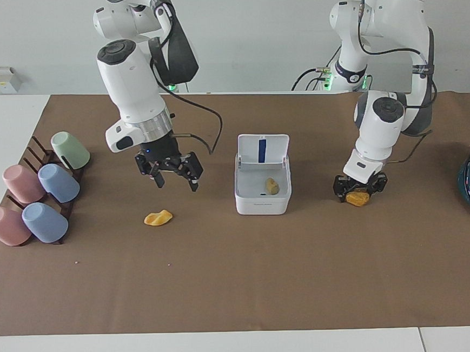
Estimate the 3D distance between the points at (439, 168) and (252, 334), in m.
0.763
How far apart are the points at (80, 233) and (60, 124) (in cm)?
43.8
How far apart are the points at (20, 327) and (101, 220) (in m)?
0.296
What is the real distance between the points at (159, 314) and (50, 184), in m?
0.447
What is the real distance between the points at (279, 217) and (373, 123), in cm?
37.8
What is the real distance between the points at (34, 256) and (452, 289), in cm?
108.5
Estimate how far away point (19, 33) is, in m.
1.689
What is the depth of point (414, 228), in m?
0.937
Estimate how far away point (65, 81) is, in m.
1.946
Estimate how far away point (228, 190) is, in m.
1.000
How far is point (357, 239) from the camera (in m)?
0.919
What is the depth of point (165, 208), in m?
0.962
